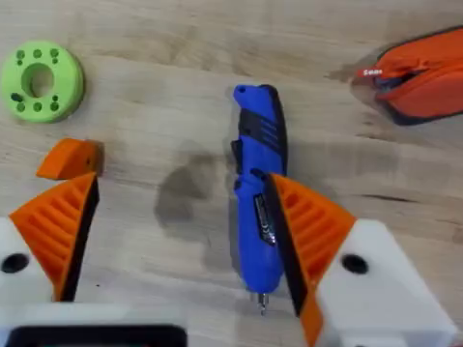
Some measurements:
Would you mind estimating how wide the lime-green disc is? The true width of the lime-green disc is 0.089 m.
